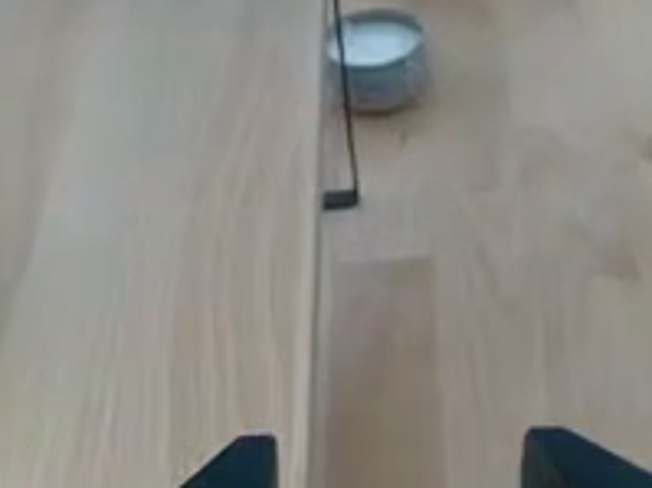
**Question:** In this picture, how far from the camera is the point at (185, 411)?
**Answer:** 273mm

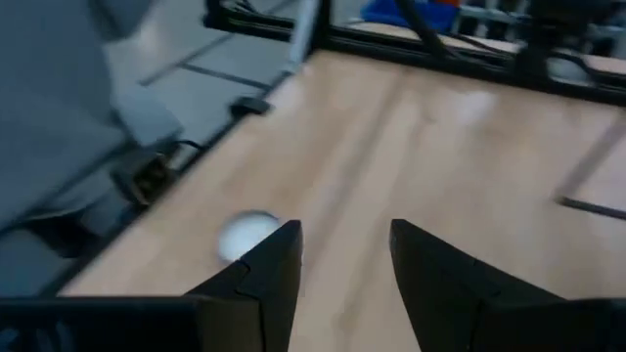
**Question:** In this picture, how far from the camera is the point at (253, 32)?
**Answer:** 652mm

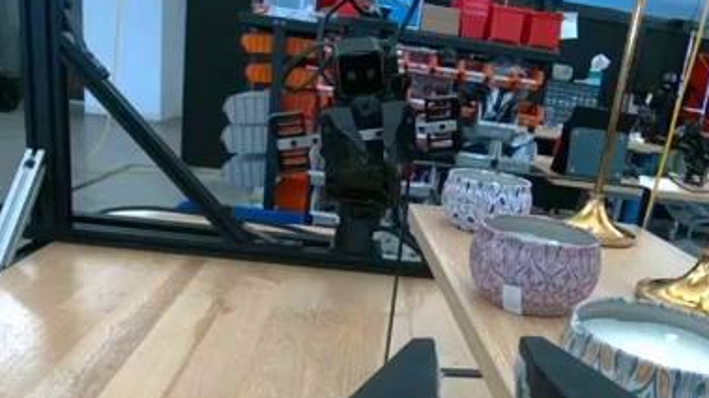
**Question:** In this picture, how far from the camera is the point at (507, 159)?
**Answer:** 2292mm

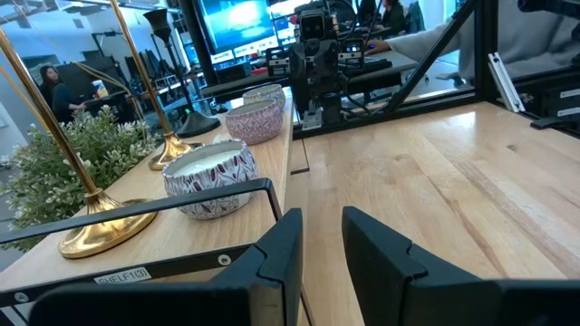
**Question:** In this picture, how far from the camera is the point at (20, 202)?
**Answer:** 318mm

